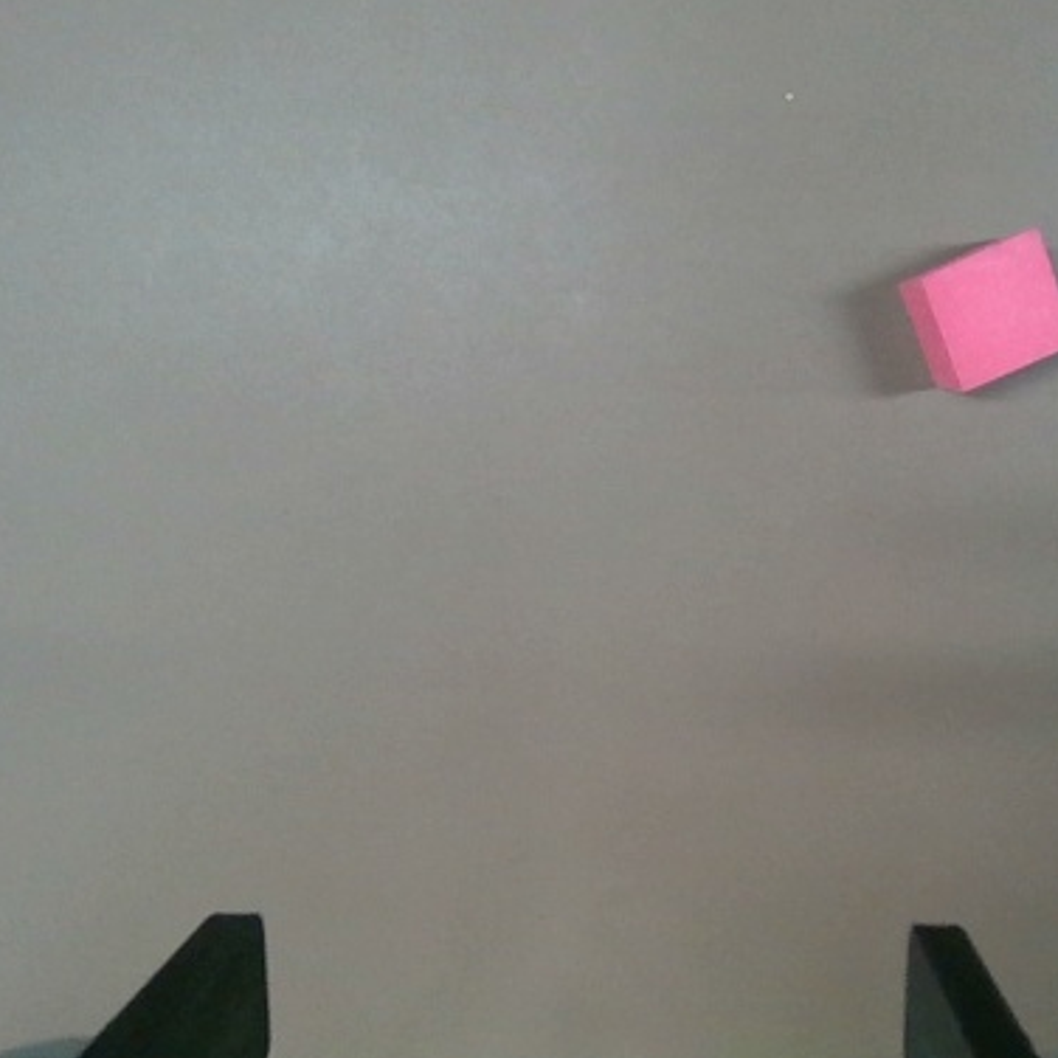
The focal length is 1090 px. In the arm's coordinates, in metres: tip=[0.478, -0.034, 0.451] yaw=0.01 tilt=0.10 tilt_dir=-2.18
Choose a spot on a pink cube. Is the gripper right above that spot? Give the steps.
Pink cube: at (989, 313)
Going straight down, the gripper lands at: (682, 548)
Gap right in the picture: about 0.151 m
Gap up in the picture: about 0.121 m
Picture right, in the arm's axes = (cos(yaw), sin(yaw)) = (cos(0.01), sin(0.01)) = (1.000, 0.010)
Picture up, in the arm's axes = (-sin(yaw), cos(yaw)) = (-0.010, 1.000)
Move = gap right * picture right + gap up * picture up = 0.151 * (1.000, 0.010) + 0.121 * (-0.010, 1.000) = (0.150, 0.123) m
Goal = tip + move = (0.478, -0.034) + (0.150, 0.123) = (0.628, 0.089) m
Length of the move = sqrt(0.150^2 + 0.123^2) = 0.194 m
Lined up (within 0.02 m)? 0.194 >= 0.02, so no
